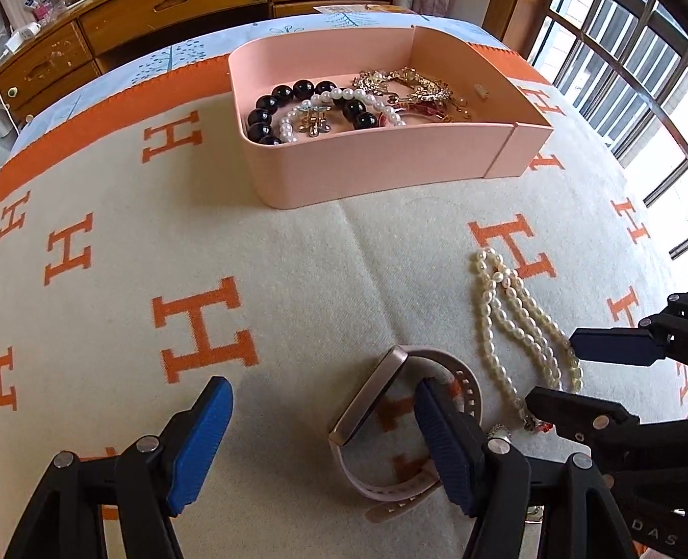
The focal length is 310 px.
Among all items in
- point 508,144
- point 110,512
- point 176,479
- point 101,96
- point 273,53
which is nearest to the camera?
point 176,479

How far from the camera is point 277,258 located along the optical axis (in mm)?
150

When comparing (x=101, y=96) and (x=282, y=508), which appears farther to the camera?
(x=101, y=96)

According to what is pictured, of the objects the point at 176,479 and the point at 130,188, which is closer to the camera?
the point at 176,479

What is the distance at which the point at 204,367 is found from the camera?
127 mm

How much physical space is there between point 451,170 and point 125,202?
199 mm

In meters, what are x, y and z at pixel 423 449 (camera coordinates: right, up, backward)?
(0.036, -0.073, -0.119)

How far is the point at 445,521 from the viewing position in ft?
0.35

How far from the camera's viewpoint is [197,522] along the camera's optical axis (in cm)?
9.8

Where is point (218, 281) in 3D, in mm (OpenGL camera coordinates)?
(-60, -1, -143)

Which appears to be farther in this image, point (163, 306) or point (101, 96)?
point (101, 96)

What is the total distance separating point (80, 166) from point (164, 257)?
0.14 metres

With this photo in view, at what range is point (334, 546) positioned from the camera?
99mm

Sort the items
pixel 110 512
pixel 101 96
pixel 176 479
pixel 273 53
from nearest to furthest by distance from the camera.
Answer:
pixel 176 479
pixel 110 512
pixel 273 53
pixel 101 96

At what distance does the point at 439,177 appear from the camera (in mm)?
172

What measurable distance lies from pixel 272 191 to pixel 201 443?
0.12 m

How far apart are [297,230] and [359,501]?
13.2 cm

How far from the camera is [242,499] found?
10.5cm

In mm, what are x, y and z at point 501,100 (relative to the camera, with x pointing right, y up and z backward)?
(112, 126, -173)

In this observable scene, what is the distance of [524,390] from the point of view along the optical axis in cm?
13.2

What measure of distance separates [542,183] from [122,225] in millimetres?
281

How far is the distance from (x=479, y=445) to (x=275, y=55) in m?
0.25

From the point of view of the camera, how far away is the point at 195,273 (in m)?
0.14
